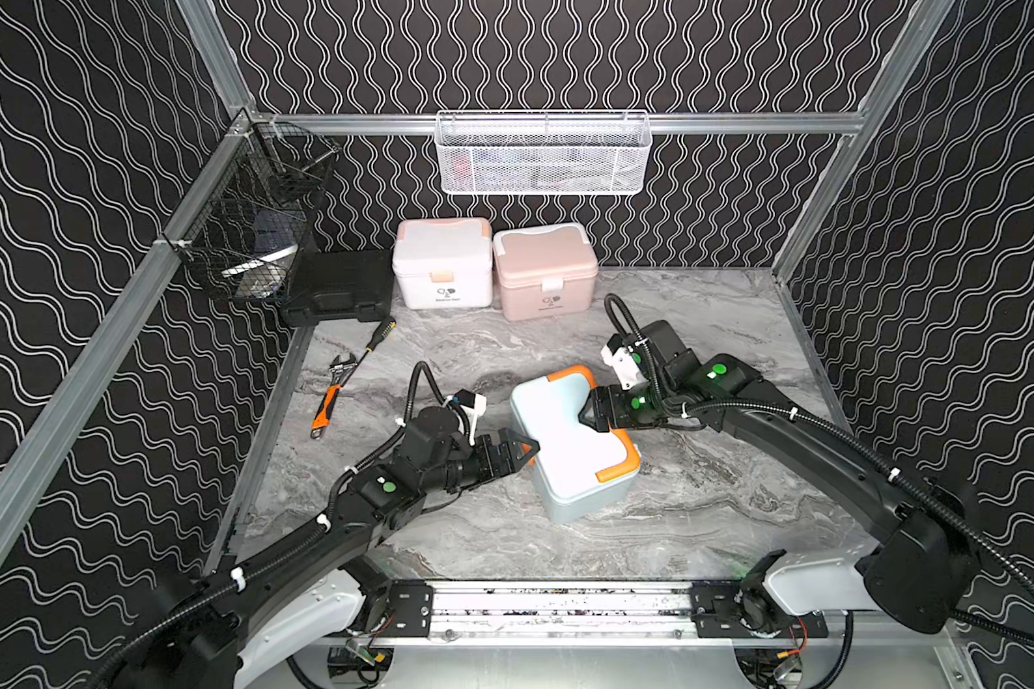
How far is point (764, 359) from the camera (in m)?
1.06
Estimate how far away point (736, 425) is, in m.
0.54
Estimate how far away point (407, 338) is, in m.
1.10
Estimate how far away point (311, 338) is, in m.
1.10
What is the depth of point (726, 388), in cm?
55.6
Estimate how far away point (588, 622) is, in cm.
74.9
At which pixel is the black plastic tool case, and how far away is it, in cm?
(336, 283), 119.7 cm
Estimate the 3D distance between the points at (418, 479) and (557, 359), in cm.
50.3
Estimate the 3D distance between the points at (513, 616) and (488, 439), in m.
0.30
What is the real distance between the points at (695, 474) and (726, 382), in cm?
41.4
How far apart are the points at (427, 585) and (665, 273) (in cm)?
86.8
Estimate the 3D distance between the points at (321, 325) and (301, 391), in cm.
16.4
